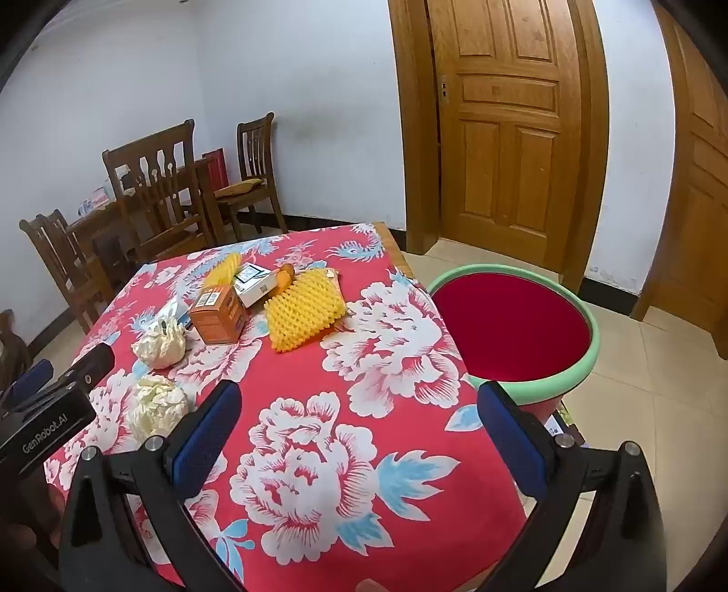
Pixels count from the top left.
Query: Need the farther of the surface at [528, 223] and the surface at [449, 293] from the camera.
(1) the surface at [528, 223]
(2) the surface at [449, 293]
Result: (1) the surface at [528, 223]
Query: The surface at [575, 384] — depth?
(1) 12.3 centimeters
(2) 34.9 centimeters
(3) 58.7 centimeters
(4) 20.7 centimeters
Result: (4) 20.7 centimeters
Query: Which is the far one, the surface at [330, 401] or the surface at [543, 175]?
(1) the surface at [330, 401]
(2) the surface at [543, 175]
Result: (2) the surface at [543, 175]
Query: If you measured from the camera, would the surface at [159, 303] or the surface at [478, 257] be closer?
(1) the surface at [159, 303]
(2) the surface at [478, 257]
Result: (1) the surface at [159, 303]
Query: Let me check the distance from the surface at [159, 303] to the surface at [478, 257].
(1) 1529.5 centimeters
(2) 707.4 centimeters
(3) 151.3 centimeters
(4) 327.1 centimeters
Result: (3) 151.3 centimeters
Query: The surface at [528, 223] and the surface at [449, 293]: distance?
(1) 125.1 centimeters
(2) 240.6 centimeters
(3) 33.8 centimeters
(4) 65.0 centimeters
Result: (1) 125.1 centimeters
